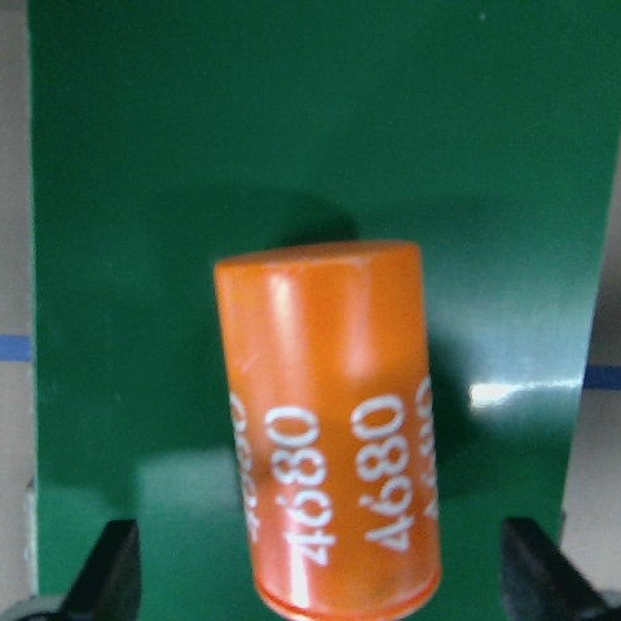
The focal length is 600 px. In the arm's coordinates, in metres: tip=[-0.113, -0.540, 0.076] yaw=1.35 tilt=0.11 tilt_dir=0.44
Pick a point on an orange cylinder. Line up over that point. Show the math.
Orange cylinder: at (322, 320)
Where the gripper would land: (322, 527)
Error right in the image ≈ -0.005 m
Error up in the image ≈ 0.063 m
Image right, in the arm's axes = (cos(yaw), sin(yaw)) = (cos(1.35), sin(1.35)) = (0.219, 0.976)
Image up, in the arm's axes = (-sin(yaw), cos(yaw)) = (-0.976, 0.219)
Move = error right * image right + error up * image up = -0.005 * (0.219, 0.976) + 0.063 * (-0.976, 0.219) = (-0.063, 0.009) m
New position = tip + move = (-0.113, -0.540) + (-0.063, 0.009) = (-0.176, -0.531) m
Length of the move = sqrt((-0.063)^2 + 0.009^2) = 0.064 m
Lined up before the move (within 0.02 m)? 0.064 >= 0.02, so no
